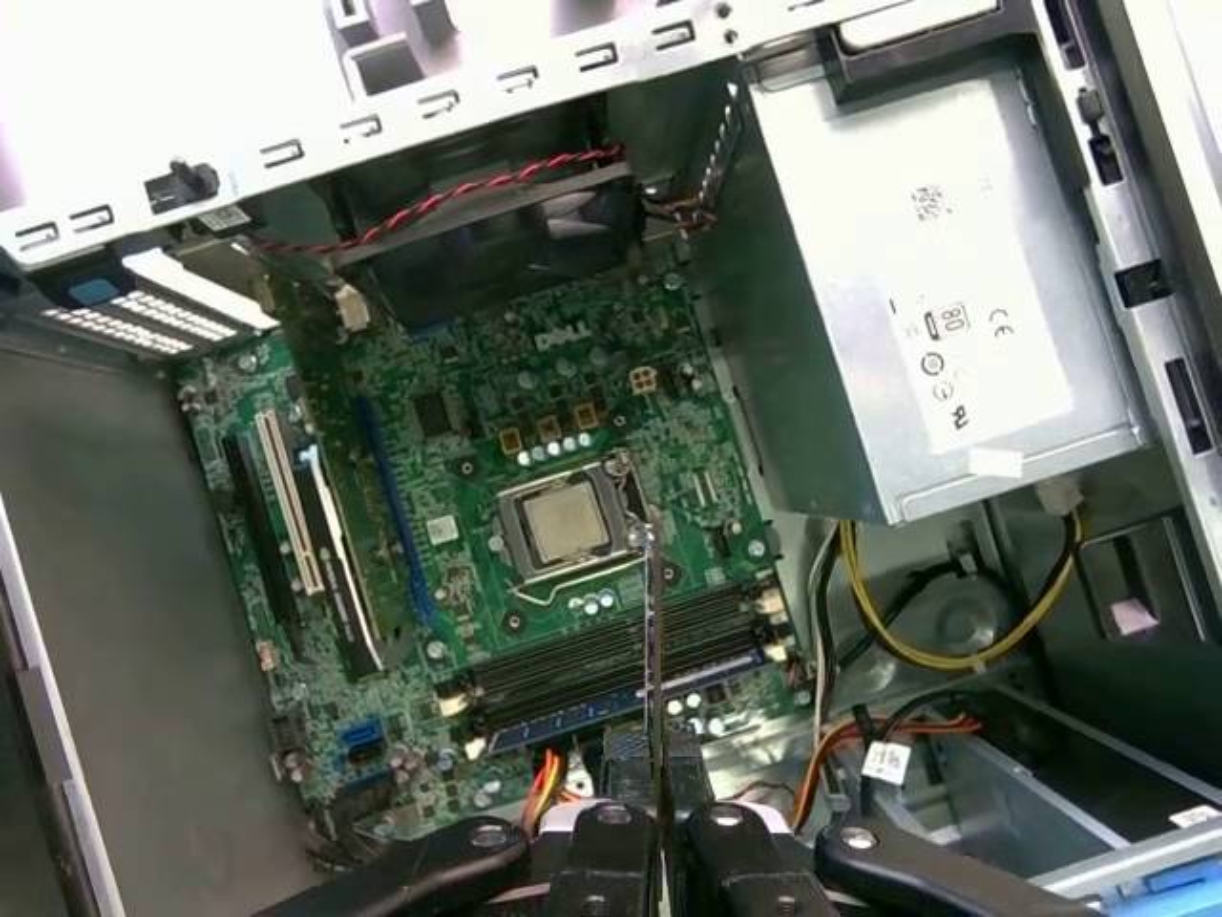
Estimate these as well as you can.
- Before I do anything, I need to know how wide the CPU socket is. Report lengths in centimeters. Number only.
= 4.7
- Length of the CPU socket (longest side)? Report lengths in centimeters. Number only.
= 6.6
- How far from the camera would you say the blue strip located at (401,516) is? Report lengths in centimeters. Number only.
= 34.7
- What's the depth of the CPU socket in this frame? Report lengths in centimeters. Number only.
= 35.0
